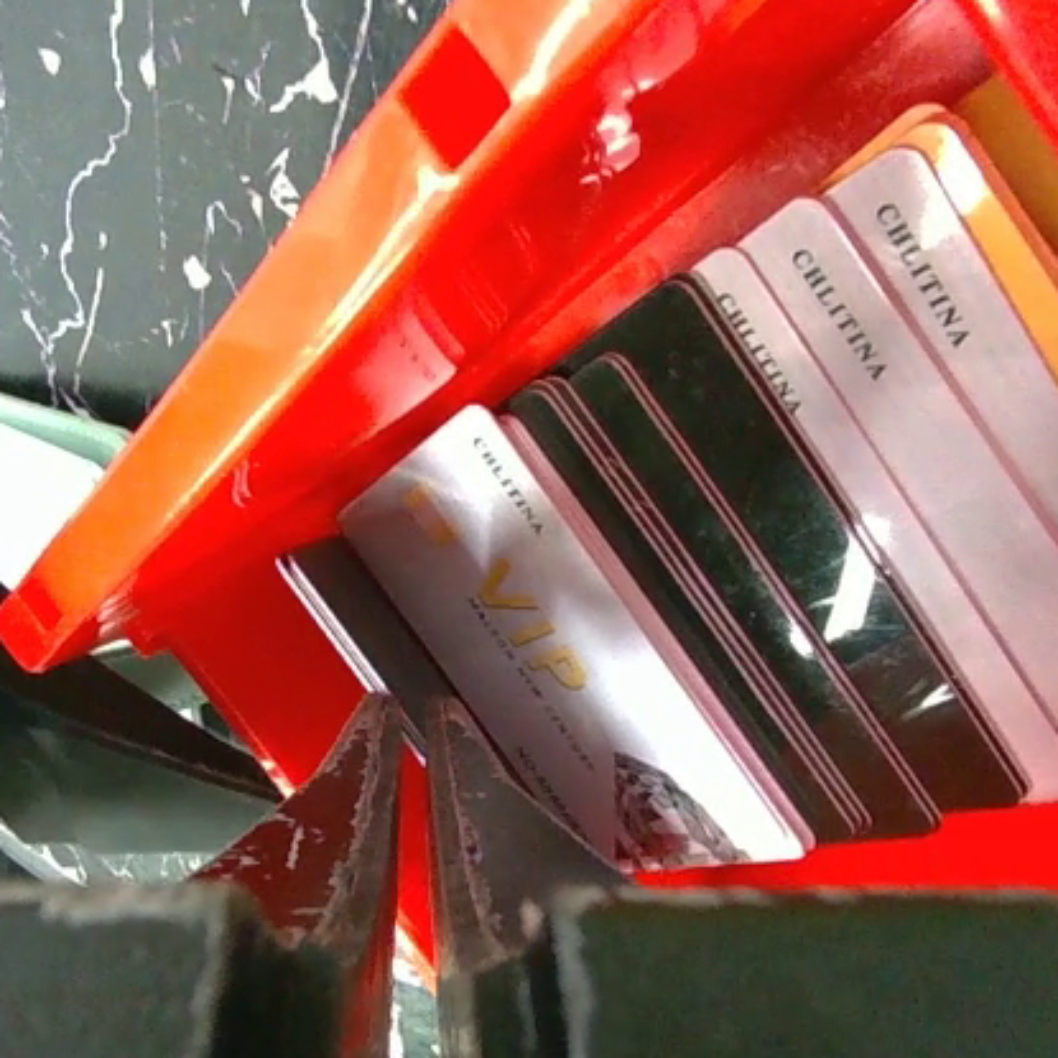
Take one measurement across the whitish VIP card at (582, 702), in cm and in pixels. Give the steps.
Real span ≈ 8.0 cm
Edge pixels: (406, 459), (699, 864)
Span in pixels = √((699 − 406)² + (864 − 459)²) = 500 px
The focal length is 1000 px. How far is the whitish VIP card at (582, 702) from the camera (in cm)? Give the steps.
Distance = focal length × real span / span in pixels = 1000 × 8.0 / 500 = 16.0 cm
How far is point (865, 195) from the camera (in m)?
0.112
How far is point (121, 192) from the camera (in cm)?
19.7
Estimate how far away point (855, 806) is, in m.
0.145
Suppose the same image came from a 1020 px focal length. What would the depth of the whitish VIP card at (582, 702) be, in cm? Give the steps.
Distance = focal length × real span / span in pixels = 1020 × 8.0 / 500 = 16.3 cm
